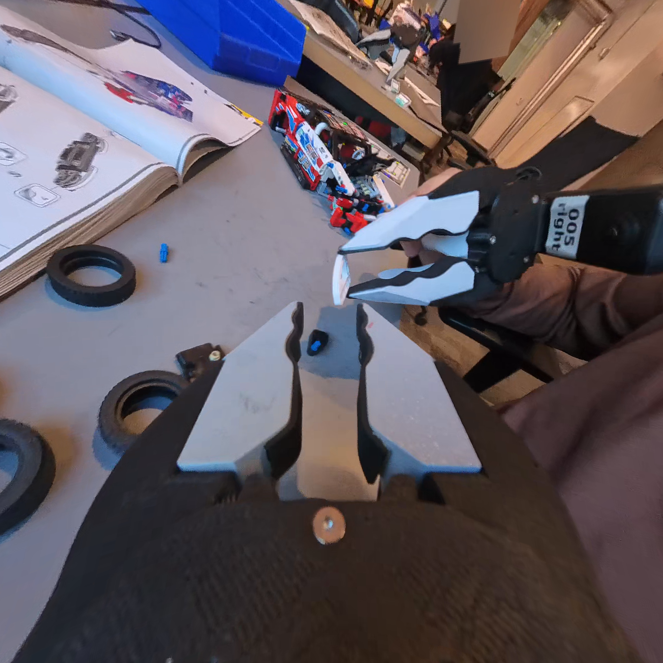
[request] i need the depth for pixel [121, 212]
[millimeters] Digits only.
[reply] 213
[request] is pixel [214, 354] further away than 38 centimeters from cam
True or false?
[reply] false
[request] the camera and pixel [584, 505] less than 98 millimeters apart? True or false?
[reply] false
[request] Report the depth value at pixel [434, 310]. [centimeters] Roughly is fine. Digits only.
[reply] 172
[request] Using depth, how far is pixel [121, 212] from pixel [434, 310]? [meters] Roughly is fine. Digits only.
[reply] 1.71
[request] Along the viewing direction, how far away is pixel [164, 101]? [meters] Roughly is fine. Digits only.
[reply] 0.34
